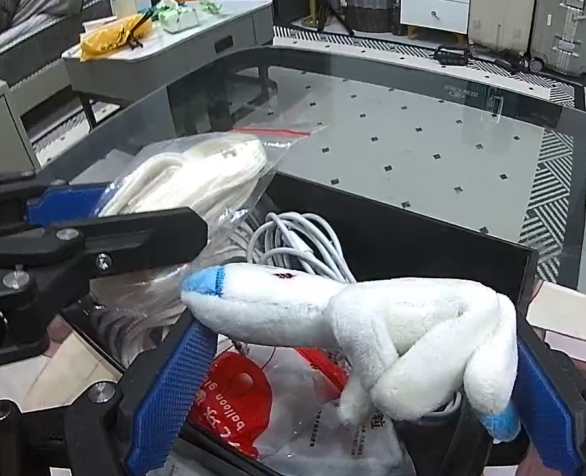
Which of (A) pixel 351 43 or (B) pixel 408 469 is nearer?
(B) pixel 408 469

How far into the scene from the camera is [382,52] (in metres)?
1.66

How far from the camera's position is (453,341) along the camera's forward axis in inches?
3.13

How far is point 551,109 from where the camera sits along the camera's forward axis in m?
0.38

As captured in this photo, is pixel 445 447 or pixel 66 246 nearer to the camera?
pixel 66 246

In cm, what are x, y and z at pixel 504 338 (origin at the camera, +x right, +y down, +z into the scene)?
(4.7, 2.4, 7.9)

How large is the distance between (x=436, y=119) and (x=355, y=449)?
38.2 cm

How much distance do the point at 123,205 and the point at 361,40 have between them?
1.97 m

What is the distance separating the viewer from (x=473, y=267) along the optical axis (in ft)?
0.52

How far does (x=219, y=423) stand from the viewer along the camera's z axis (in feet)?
0.51

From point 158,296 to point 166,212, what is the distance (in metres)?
0.03

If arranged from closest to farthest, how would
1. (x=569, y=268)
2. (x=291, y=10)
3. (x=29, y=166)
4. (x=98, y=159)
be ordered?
(x=569, y=268) → (x=98, y=159) → (x=29, y=166) → (x=291, y=10)

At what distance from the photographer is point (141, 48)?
3.178 feet

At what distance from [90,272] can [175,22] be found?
1.15m

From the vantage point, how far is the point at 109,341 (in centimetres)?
15.5

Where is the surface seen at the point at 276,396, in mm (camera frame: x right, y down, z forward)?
(-9, 67, 160)

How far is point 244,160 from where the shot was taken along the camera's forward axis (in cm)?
14.3

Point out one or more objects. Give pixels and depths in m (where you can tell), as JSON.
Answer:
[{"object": "coiled grey cable", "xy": [298, 240]}, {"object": "white plush toy", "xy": [368, 330], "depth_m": 0.086}, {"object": "red-printed packet", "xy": [244, 390], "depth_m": 0.162}]
